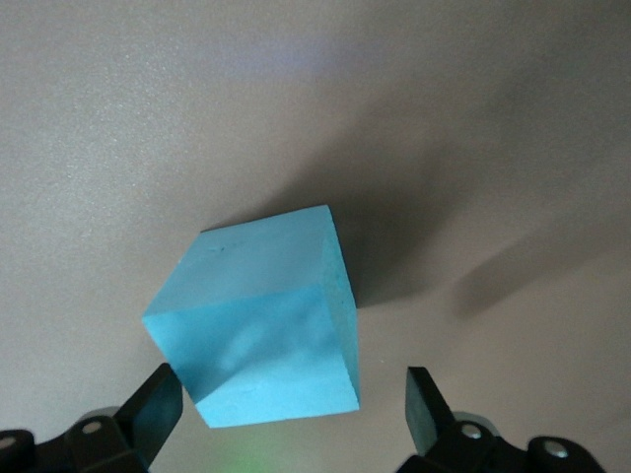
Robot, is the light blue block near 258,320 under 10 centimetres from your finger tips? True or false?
True
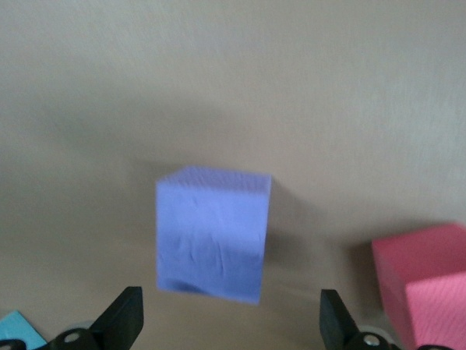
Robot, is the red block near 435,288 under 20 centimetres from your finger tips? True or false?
True
